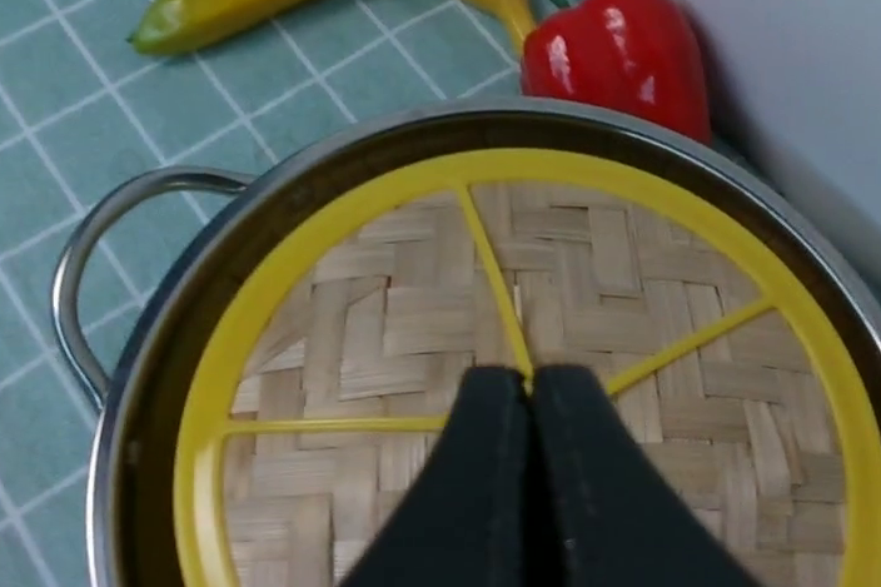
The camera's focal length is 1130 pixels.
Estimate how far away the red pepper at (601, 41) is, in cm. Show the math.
Actual size: about 7.2 cm
Edges: (539, 25), (702, 69)
Size in the image = sqrt((702 - 539)^2 + (69 - 25)^2) = 169 px
Depth = focal length * actual size / size in the image = 1130 * 7.2 / 169 = 48.1 cm
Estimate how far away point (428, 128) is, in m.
0.415
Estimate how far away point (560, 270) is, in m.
0.384
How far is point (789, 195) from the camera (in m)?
0.511
